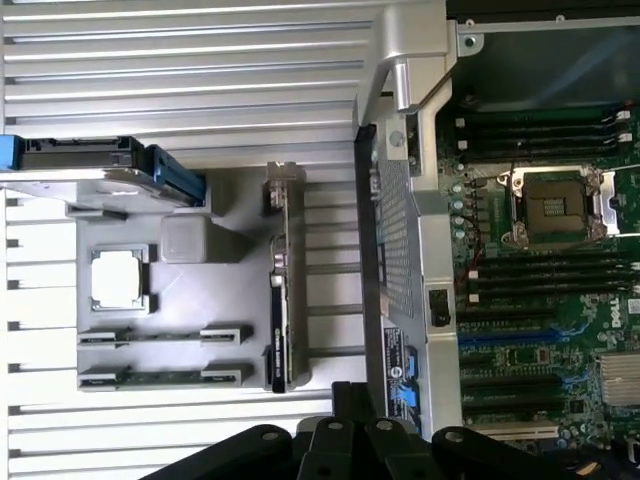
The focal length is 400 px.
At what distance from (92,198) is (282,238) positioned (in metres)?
0.142

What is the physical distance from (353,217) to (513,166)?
6.12 inches

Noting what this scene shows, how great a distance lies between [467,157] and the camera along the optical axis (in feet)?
1.184

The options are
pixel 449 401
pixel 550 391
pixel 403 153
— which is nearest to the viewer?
pixel 449 401

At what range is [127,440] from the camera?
0.372 metres

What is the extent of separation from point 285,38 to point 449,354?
0.338 metres

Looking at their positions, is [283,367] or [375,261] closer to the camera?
[283,367]

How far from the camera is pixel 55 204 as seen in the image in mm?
384

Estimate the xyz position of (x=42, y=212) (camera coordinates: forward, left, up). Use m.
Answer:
(0.383, 0.272, 0.032)

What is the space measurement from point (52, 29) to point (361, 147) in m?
0.335

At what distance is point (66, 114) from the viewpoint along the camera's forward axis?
1.276ft

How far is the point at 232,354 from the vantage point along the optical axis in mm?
367

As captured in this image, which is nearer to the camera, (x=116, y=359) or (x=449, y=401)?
(x=449, y=401)

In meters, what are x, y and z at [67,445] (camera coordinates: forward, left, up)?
(0.373, 0.241, -0.192)

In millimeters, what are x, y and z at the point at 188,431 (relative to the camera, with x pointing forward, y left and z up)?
(373, 125, -178)

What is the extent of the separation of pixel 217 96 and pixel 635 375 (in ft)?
1.533

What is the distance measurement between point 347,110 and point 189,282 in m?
0.226

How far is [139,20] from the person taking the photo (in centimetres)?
39.4

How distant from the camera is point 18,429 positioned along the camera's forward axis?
37.3cm

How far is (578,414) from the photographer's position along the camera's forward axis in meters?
0.354

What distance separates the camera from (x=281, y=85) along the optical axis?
38.9 centimetres

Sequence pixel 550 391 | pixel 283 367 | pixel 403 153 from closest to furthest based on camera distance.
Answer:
1. pixel 403 153
2. pixel 283 367
3. pixel 550 391
